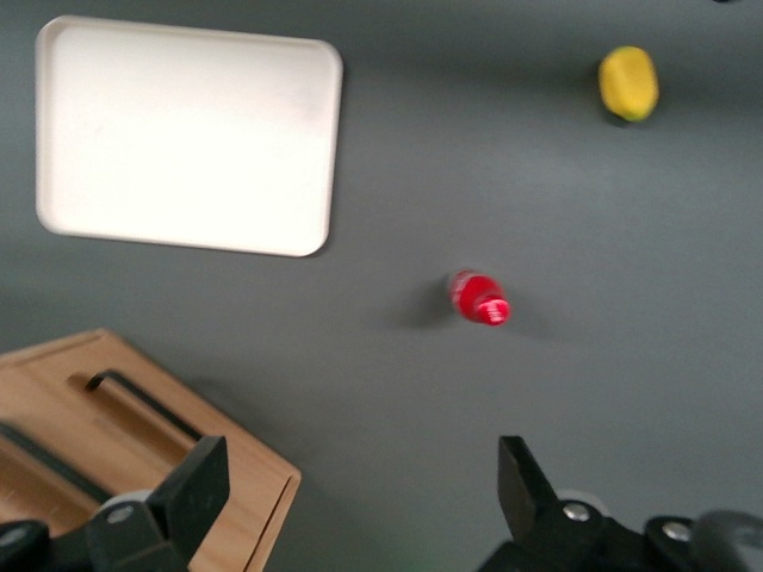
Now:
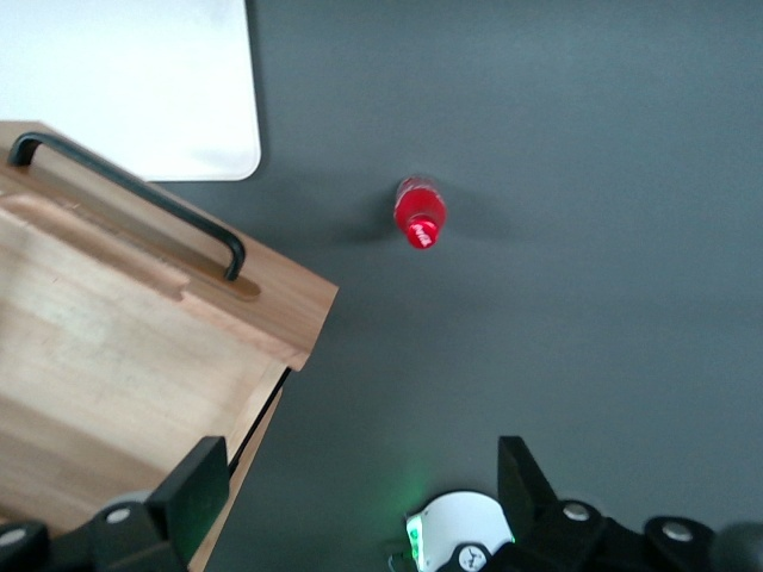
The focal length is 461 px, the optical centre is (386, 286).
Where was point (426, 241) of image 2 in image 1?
[497, 318]
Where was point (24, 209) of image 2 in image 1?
moved
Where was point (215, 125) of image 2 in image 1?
[289, 205]
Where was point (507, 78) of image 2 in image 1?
[554, 194]
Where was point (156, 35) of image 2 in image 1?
[254, 126]
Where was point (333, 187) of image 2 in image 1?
[388, 272]
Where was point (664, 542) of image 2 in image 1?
on the gripper
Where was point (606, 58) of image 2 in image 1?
[639, 187]
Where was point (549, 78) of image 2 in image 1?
[590, 197]
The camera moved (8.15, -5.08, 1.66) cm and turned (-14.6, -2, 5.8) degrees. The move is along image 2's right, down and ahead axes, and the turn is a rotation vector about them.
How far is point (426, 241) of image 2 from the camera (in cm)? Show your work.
Match in image 1: (497, 318)
Lens distortion: small
With the camera's turn undone = (497, 318) rotated by (14.6, 2, -5.8) degrees = (513, 187)
Shift in x = 513 − 426 = 87 px
Pixels from centre = 513 − 386 = 127 px
Depth = (focal length × move right − pixels from centre × move ahead) ÷ shift = (461 × 8.15 − 127 × 1.66) ÷ 87 = (3757.15 − 210.82) ÷ 87 = 3546.33 ÷ 87 = 40.8 cm
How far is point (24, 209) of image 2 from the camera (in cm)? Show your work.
Match in image 1: it moved, so can't triangulate
Depth by eye ≈ 24.9 cm
